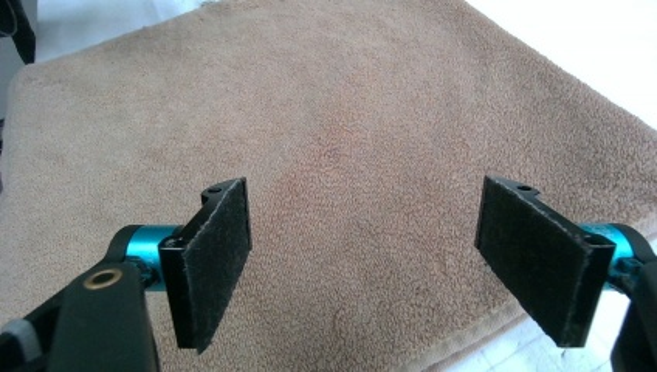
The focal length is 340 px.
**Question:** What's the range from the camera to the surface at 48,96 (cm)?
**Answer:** About 27.6 cm.

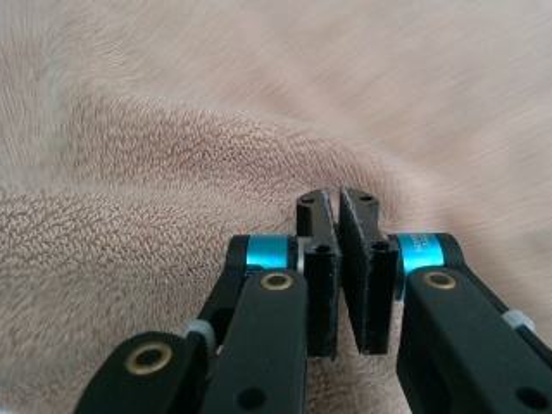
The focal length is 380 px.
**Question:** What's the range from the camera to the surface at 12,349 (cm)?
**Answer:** About 11.1 cm.

